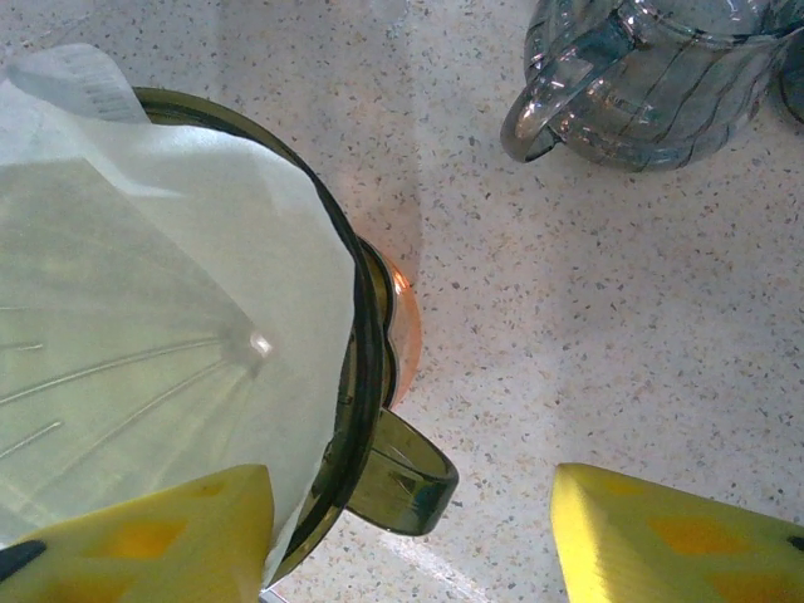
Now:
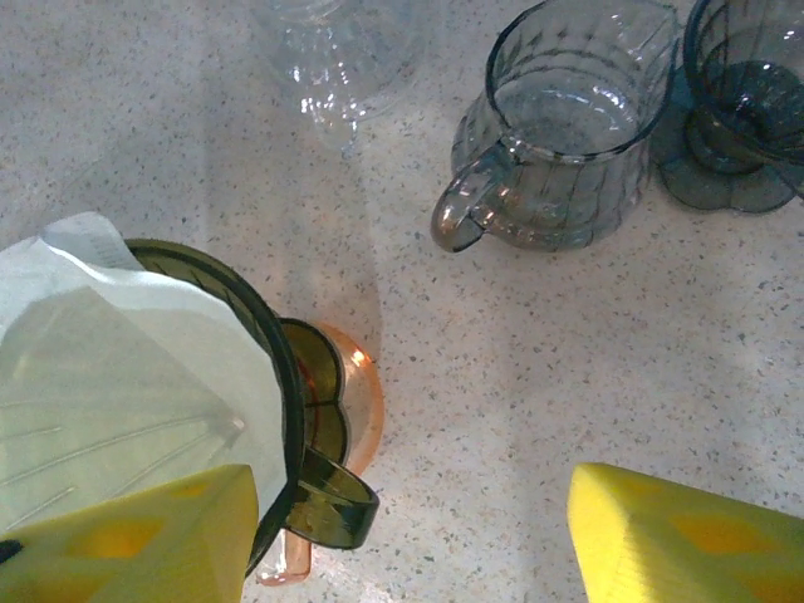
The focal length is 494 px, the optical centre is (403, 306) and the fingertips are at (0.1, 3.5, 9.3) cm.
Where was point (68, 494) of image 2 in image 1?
[53, 430]
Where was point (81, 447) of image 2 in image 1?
[68, 372]
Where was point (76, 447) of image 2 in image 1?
[61, 372]
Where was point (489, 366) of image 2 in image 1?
[543, 300]
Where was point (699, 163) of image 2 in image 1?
out of view
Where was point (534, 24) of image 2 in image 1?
out of view
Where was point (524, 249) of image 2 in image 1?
[601, 166]
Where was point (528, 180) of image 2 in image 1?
[638, 71]
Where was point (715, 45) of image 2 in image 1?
out of view
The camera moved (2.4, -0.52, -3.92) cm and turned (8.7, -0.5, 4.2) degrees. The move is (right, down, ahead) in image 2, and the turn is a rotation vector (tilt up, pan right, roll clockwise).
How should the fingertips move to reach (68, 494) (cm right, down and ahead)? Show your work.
In image 1: (53, 430)
Lens distortion: small
Without the rotation = (53, 430) rotated by (-8.7, 0.5, -4.2) degrees = (53, 540)
Parallax in y = 540 − 494 = 46 px
Pixels from centre = 540 − 306 = 234 px
Depth = (focal length × move down − pixels from centre × move ahead) ÷ parallax = (494 × (-0.52) − 234 × (-3.92)) ÷ 46 = (-256.88 − (-917.28)) ÷ 46 = 660.4 ÷ 46 = 14.4 cm
Right of the camera ≈ -10.0 cm
Down from the camera ≈ 5.5 cm
From the fingertips = (right, down, depth) − fingertips = (-10.0, 5.5, 14.4) − (0.1, 3.5, 9.3) = (-10.1, 2.0, 5.1) cm
Is that point where the fingertips would close? no
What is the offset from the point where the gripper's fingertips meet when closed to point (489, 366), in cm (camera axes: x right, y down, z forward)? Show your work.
In image 1: (543, 300)
Lens distortion: small
Without the rotation = (543, 300) rotated by (-8.7, 0.5, -4.2) degrees = (551, 365)
Parallax in x = 551 − 489 = 62 px
Pixels from centre = 551 − 403 = 148 px
Depth = (focal length × move right − pixels from centre × move ahead) ÷ parallax = (494 × 2.4 − 148 × (-3.92)) ÷ 62 = (1185.6 − (-580.16)) ÷ 62 = 1765.76 ÷ 62 = 28.5 cm
Right of the camera = (x − centre x) × depth ÷ focal length = (489 − 403) × 28.5 ÷ 494 = 5.0 cm
Down from the camera = (y − centre y) × depth ÷ focal length = (366 − 306) × 28.5 ÷ 494 = 3.5 cm
From the fingertips = (right, down, depth) − fingertips = (5.0, 3.5, 28.5) − (0.1, 3.5, 9.3) = (4.9, 0.0, 19.2) cm
Is that point where the fingertips would close? no
